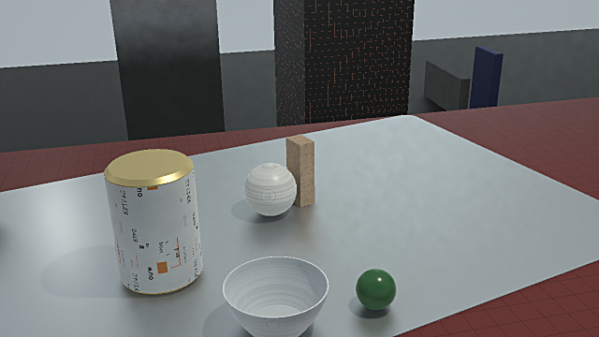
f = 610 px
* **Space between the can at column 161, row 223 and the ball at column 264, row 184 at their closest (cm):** 8.5
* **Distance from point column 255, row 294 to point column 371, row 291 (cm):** 9.6
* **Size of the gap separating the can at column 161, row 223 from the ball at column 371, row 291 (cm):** 14.3
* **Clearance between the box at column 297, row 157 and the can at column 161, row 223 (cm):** 14.3
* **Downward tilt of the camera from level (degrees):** 24
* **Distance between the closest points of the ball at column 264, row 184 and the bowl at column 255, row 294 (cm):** 12.3
